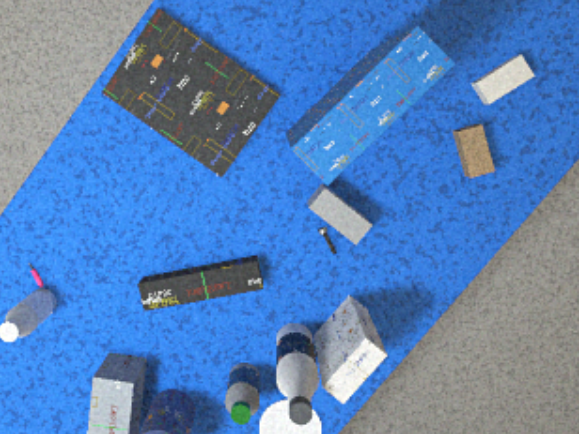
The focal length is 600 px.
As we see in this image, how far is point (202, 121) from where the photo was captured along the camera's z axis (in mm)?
914

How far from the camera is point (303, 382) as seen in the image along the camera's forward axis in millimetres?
828

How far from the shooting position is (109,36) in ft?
5.244

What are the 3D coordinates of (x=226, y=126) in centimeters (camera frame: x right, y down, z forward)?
(-10.1, -14.3, 91.7)

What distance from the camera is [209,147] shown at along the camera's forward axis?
923 millimetres

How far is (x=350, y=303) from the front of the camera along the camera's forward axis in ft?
3.142

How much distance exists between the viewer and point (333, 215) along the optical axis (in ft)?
2.975

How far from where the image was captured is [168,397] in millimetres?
981

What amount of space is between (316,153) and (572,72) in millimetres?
516

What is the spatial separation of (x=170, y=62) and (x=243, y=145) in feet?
0.566

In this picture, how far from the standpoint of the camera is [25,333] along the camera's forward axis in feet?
2.890

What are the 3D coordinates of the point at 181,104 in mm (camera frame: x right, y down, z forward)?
(-171, -178, 908)

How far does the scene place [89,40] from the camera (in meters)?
1.598

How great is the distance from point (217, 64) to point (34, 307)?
47.4 centimetres

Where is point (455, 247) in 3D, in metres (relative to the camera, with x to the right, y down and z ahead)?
(0.255, 0.043, 0.980)
